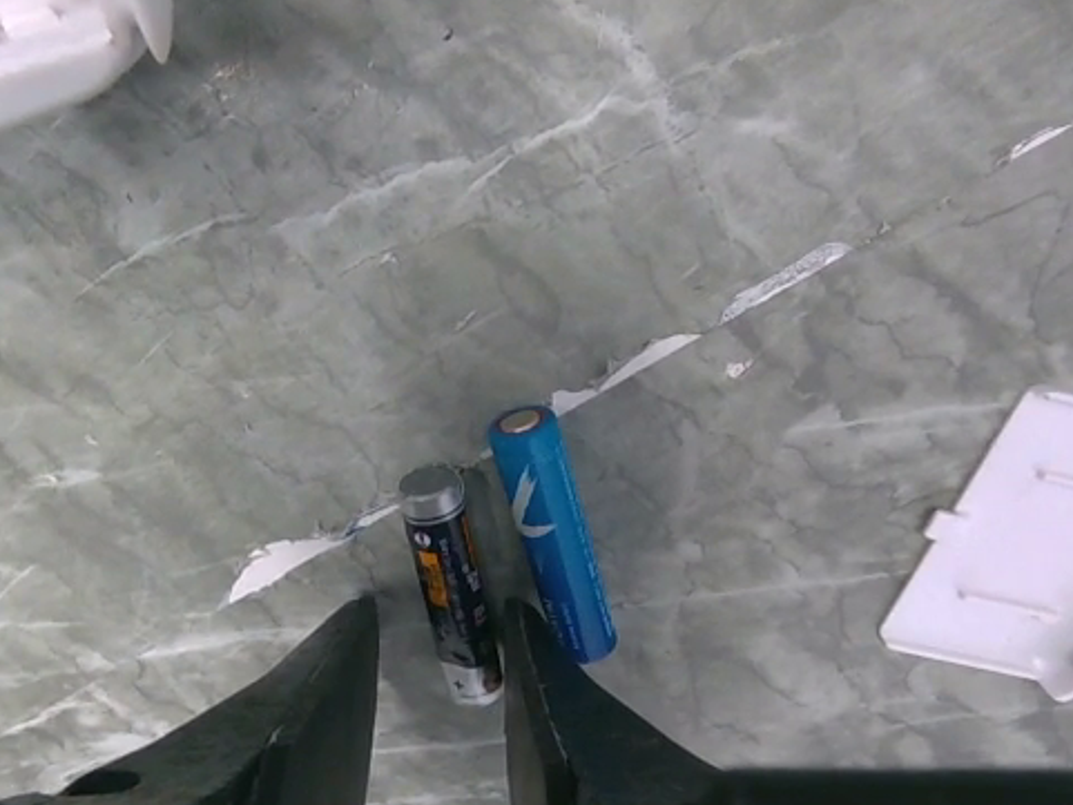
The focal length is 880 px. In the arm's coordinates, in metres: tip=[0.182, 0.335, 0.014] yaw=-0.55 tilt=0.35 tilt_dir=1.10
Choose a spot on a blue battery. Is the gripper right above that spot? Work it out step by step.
Blue battery: pixel (527, 444)
Spot straight below the gripper: (435, 621)
Offset right in the image: about 0.014 m
Offset up in the image: about 0.037 m
Image right, in the arm's axes = (cos(yaw), sin(yaw)) = (cos(-0.55), sin(-0.55)) = (0.853, -0.523)
Image up, in the arm's axes = (-sin(yaw), cos(yaw)) = (0.523, 0.853)
Move = offset right * image right + offset up * image up = 0.014 * (0.853, -0.523) + 0.037 * (0.523, 0.853) = (0.031, 0.024) m
Target = tip + move = (0.182, 0.335) + (0.031, 0.024) = (0.213, 0.359) m
Distance to move = sqrt(0.031^2 + 0.024^2) = 0.039 m
Lined up (within 0.02 m)? 0.039 >= 0.02, so no
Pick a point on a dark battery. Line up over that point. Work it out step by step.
Dark battery: pixel (433, 493)
Spot straight below the gripper: (435, 621)
Offset right in the image: about 0.001 m
Offset up in the image: about 0.027 m
Image right, in the arm's axes = (cos(yaw), sin(yaw)) = (cos(-0.55), sin(-0.55)) = (0.853, -0.523)
Image up, in the arm's axes = (-sin(yaw), cos(yaw)) = (0.523, 0.853)
Move = offset right * image right + offset up * image up = 0.001 * (0.853, -0.523) + 0.027 * (0.523, 0.853) = (0.015, 0.023) m
Target = tip + move = (0.182, 0.335) + (0.015, 0.023) = (0.197, 0.358) m
Distance to move = sqrt(0.015^2 + 0.023^2) = 0.027 m
Lined up before moving (within 0.02 m)? 0.027 >= 0.02, so no
